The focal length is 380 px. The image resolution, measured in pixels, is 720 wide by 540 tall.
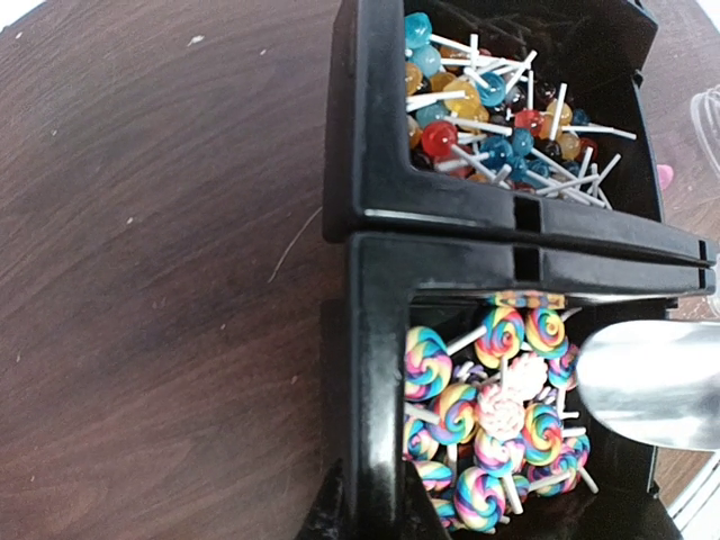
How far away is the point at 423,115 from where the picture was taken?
13.8 cm

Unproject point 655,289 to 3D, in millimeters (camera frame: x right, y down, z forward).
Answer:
(80, 2, 85)

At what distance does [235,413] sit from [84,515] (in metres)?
0.146

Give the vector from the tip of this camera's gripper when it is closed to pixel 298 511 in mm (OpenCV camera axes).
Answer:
(-43, 84, 102)

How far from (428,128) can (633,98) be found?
12.3 cm

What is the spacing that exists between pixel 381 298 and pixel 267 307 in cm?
15.4

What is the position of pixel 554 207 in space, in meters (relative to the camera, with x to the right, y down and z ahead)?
(0.039, -0.016, 0.073)

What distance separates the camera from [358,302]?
6.5cm

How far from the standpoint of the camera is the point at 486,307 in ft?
0.494

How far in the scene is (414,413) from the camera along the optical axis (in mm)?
129

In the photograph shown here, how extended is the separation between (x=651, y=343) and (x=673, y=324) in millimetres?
13

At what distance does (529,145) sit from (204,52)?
22.6cm

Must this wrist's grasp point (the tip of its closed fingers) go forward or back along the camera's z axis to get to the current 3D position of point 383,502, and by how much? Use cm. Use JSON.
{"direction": "back", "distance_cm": 2.9}

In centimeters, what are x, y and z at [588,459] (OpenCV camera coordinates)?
(11.8, 9.5, 16.5)

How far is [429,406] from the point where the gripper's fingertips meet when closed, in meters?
0.046

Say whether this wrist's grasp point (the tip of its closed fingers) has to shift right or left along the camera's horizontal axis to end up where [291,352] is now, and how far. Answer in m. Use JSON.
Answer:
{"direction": "left", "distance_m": 0.044}

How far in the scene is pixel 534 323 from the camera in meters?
0.151

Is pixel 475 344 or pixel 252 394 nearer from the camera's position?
pixel 475 344

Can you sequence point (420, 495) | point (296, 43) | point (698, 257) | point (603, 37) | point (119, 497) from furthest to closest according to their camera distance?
point (296, 43), point (119, 497), point (603, 37), point (698, 257), point (420, 495)

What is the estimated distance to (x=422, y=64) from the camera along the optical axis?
137 millimetres

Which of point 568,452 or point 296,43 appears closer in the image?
point 568,452

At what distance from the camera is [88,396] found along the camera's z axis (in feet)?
0.606

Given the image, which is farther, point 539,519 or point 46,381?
point 46,381

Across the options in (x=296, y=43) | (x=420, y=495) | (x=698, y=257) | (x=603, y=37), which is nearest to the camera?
(x=420, y=495)

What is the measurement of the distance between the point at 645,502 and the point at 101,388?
1.008 feet

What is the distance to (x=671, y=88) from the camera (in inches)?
11.24

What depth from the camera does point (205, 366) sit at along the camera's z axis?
198 millimetres
